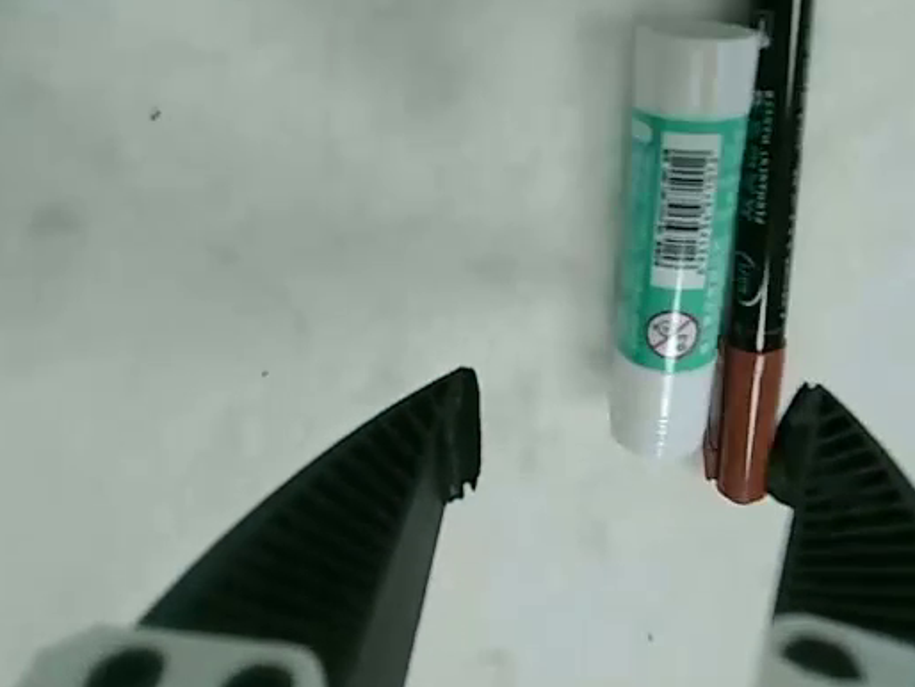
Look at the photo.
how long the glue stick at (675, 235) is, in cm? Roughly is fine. Around 9 centimeters.
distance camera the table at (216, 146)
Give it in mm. Around 166 millimeters.
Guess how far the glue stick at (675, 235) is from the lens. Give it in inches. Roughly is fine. Around 6 inches.
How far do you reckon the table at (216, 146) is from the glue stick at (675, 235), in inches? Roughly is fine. Around 4 inches.
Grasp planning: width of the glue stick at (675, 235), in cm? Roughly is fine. Around 2 centimeters.
